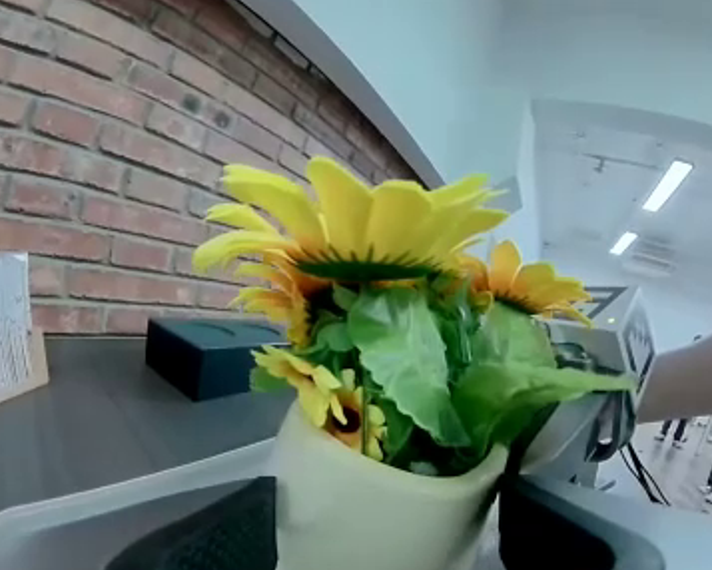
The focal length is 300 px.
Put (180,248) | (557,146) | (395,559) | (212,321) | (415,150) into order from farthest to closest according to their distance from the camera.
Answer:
1. (557,146)
2. (415,150)
3. (180,248)
4. (212,321)
5. (395,559)

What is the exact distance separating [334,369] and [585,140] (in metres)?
3.630

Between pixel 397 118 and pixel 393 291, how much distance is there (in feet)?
2.851

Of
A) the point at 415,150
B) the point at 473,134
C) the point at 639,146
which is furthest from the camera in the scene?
the point at 639,146

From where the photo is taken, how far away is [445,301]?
0.091 m

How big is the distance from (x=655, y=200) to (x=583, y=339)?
4451 millimetres

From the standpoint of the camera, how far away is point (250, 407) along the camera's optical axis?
1.142 ft

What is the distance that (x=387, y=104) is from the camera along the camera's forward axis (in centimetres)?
75.6

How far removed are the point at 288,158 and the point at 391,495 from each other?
760 mm

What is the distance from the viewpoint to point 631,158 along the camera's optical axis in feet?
7.726

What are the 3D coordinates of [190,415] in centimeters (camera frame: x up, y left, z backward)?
(-13.6, 18.5, -29.1)

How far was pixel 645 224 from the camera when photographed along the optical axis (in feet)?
10.849

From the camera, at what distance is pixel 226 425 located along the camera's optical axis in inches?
11.51

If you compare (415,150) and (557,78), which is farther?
(557,78)

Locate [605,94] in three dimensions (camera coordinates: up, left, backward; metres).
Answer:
(1.020, -1.192, -1.137)

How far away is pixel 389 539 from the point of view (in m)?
0.059

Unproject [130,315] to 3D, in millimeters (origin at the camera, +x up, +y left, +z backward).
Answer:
(-41, 402, -478)

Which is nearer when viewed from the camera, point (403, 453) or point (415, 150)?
point (403, 453)

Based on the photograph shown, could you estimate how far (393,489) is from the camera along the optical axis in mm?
60

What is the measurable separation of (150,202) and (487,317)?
22.97 inches

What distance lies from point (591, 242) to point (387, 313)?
628.0 cm

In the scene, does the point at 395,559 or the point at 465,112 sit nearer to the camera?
the point at 395,559

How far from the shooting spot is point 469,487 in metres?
0.062
